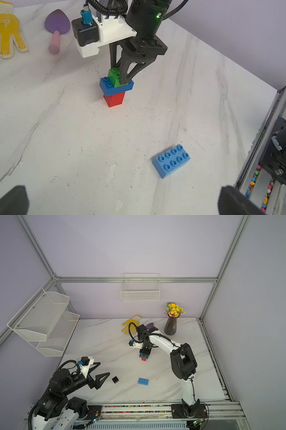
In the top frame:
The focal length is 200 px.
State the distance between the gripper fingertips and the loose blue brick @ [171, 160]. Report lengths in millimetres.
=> 280mm
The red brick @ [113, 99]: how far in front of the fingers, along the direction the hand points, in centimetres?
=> 29.4cm
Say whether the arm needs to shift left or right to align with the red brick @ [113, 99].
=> left
